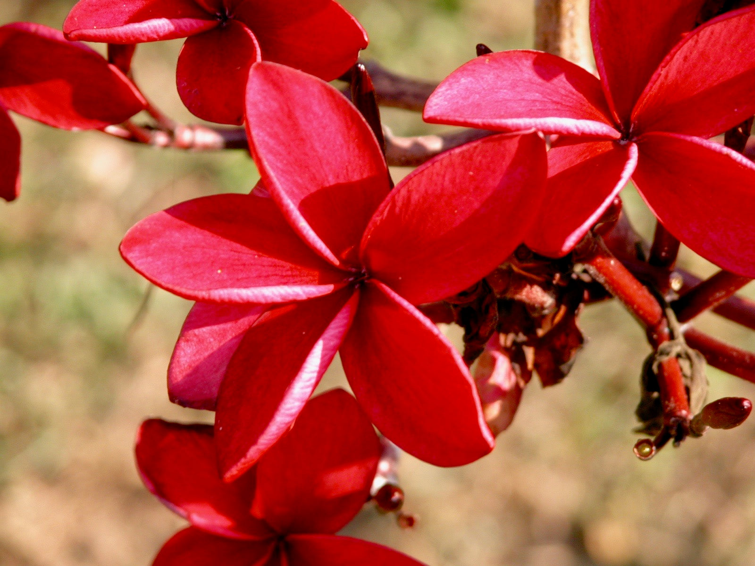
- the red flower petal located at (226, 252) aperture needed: 0.7 inches
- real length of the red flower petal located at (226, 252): 1.4 inches
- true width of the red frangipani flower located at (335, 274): 2.8 inches
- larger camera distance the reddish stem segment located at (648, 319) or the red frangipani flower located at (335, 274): the reddish stem segment
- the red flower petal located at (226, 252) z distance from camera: 8.1 inches
